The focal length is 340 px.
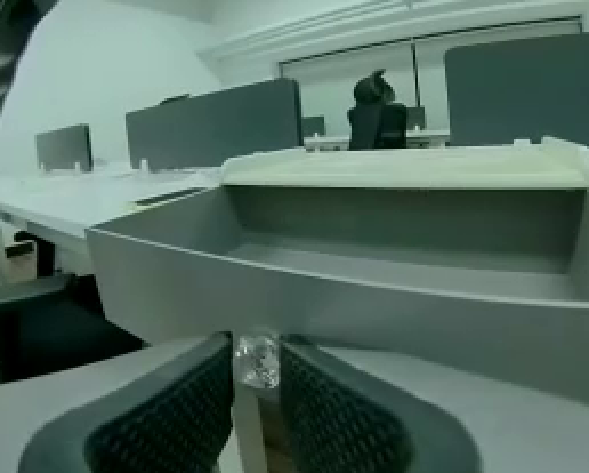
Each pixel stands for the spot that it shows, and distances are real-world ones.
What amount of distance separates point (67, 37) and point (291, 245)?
3739mm

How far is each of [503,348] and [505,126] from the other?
2.204ft

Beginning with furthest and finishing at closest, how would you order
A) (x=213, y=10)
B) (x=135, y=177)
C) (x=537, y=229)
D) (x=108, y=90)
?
(x=213, y=10), (x=108, y=90), (x=135, y=177), (x=537, y=229)

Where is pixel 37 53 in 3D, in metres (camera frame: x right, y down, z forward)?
(-2.381, -1.611, 2.350)

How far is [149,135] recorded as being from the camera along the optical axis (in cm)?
117.0

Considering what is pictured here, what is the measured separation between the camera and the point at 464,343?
106 millimetres

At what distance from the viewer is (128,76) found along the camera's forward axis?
10.616 ft

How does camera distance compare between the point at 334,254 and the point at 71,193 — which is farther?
the point at 71,193

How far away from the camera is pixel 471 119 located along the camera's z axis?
0.646 meters

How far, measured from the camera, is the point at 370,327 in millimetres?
116

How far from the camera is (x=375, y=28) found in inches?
133.04

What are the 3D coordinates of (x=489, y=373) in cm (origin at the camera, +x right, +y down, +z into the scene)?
(6.2, 4.5, 10.5)

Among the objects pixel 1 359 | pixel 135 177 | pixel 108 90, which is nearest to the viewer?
pixel 1 359

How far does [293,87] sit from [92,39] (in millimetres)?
3265

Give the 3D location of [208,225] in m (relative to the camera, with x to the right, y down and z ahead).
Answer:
(-0.056, -0.006, 0.220)

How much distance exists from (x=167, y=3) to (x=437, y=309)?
4.774 meters

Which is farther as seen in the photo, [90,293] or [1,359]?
[90,293]

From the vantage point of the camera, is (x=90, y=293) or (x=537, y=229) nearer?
(x=537, y=229)

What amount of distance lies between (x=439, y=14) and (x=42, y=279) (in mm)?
3888

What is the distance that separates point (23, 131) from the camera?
2411mm

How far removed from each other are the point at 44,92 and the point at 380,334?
11.759ft

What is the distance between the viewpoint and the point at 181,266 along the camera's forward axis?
5.35 inches

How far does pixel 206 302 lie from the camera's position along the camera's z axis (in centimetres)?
13.6
